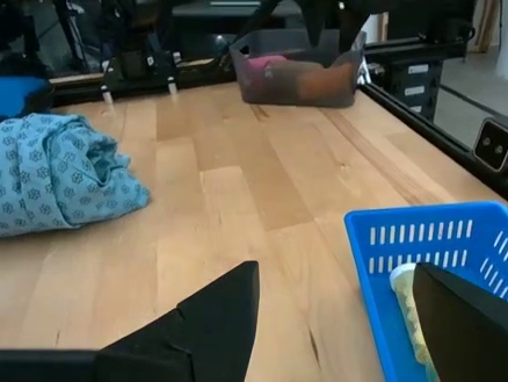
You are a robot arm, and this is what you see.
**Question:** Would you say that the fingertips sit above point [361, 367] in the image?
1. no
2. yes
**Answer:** 2

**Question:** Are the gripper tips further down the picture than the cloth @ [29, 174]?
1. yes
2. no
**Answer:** 1

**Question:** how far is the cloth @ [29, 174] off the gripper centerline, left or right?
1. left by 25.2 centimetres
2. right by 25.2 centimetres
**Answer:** 1

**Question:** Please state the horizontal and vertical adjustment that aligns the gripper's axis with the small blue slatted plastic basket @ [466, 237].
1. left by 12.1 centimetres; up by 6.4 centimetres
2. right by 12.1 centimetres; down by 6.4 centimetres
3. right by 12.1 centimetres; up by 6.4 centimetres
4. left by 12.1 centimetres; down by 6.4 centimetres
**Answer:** 2

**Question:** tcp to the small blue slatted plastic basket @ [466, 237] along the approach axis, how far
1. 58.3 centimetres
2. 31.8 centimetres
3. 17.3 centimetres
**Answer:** 3

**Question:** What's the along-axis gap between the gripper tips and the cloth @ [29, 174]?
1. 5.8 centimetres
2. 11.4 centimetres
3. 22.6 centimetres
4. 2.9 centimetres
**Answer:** 3

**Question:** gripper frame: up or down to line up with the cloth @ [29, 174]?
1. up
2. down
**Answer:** 2

